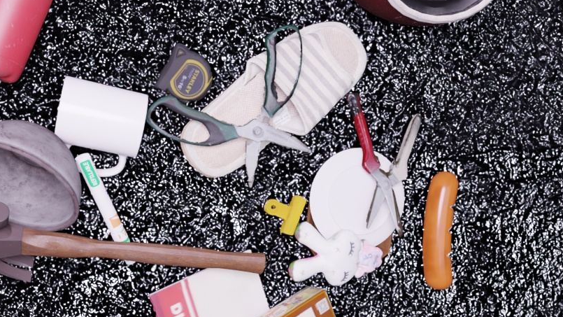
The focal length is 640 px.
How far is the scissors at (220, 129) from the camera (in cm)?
76.5
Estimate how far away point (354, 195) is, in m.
0.833
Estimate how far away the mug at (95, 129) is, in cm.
73.7
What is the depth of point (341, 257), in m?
0.800
